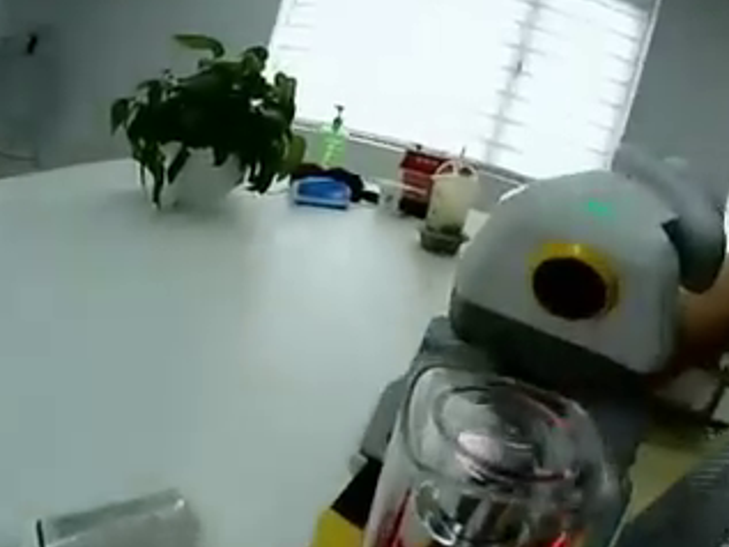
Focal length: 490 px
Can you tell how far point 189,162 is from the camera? Approx. 838mm.
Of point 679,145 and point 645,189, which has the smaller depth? Point 645,189.
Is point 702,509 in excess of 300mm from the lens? Nope.
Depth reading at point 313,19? Approx. 2271mm.
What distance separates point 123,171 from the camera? Approx. 1200mm.
